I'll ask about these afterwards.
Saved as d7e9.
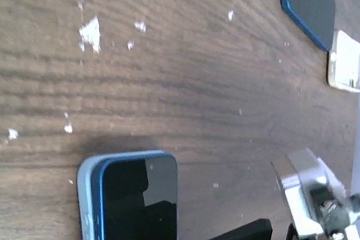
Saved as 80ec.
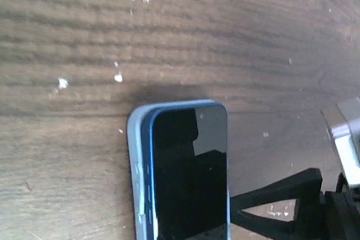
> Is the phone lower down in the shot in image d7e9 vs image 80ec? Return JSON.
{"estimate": "yes"}
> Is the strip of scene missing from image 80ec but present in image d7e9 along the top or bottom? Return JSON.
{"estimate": "top"}
